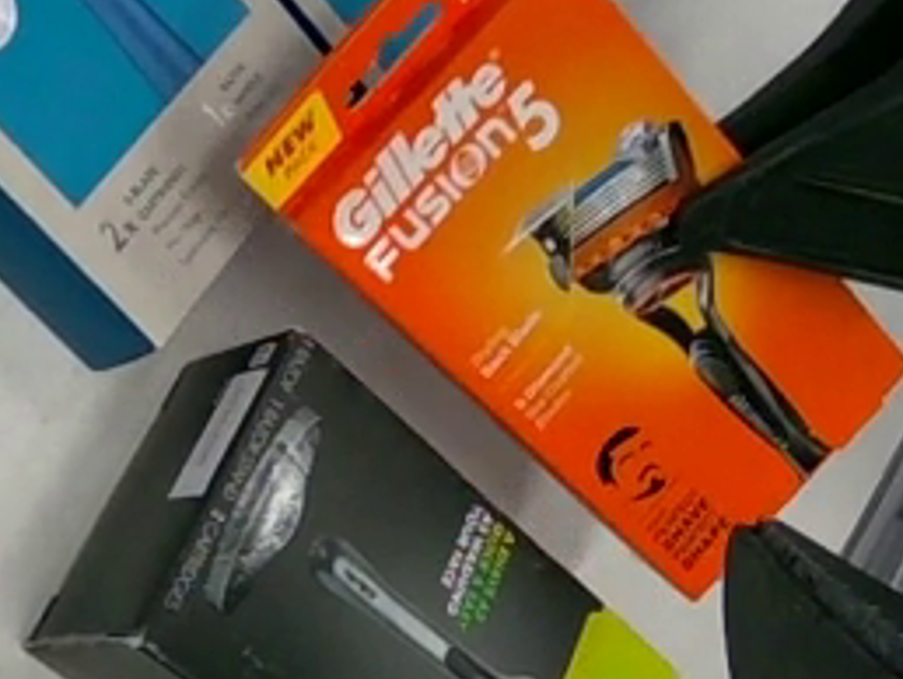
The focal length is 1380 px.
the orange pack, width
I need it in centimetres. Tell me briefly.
9.7 cm, roughly.
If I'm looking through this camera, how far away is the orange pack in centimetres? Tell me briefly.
The orange pack sits about 35.5 cm away.
